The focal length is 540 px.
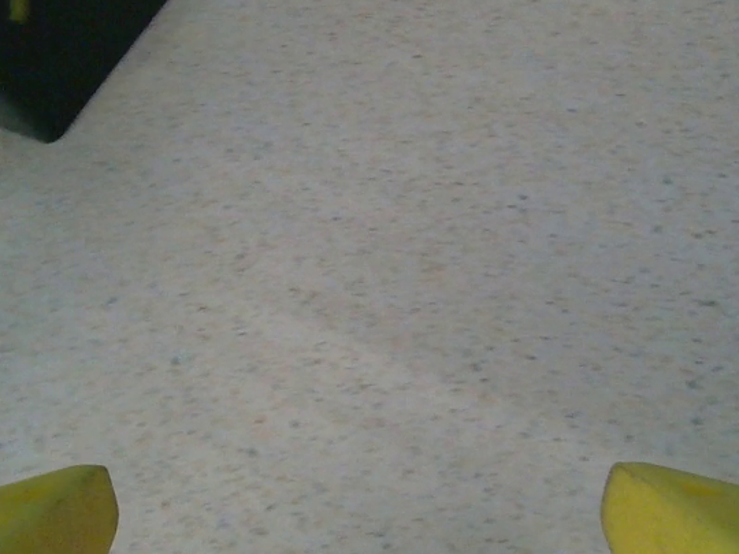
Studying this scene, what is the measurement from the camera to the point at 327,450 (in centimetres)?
26.8

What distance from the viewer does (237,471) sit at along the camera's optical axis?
10.65 inches

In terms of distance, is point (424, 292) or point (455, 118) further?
point (455, 118)

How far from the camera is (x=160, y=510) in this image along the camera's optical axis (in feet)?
0.876

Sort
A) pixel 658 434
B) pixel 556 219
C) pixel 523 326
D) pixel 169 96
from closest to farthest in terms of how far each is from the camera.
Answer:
pixel 658 434 < pixel 523 326 < pixel 556 219 < pixel 169 96

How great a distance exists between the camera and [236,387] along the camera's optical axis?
0.290 m

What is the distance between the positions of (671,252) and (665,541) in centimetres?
24.6

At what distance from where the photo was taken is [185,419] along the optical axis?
0.941 ft

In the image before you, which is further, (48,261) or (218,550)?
(48,261)

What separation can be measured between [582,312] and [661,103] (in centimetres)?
14.7

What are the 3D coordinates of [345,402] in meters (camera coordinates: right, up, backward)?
(-0.013, -0.066, -0.278)

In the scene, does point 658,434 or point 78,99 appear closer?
point 658,434

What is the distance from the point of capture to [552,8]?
0.374 m

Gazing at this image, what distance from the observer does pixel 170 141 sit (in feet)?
1.235

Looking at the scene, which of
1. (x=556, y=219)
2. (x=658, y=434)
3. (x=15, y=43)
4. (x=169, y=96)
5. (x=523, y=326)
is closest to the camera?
(x=658, y=434)

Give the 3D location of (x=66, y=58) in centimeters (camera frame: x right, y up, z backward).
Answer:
(-21.7, 15.7, -37.7)

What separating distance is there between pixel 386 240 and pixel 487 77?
13.5 centimetres

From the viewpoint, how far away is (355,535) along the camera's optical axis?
25.0 centimetres

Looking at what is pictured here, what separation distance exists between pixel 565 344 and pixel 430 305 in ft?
0.236

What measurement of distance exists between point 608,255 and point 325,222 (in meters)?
0.161

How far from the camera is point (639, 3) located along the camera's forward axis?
0.364m

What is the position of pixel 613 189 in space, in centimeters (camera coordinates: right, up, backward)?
(13.8, 4.9, -30.8)

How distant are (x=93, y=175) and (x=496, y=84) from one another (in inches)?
11.19
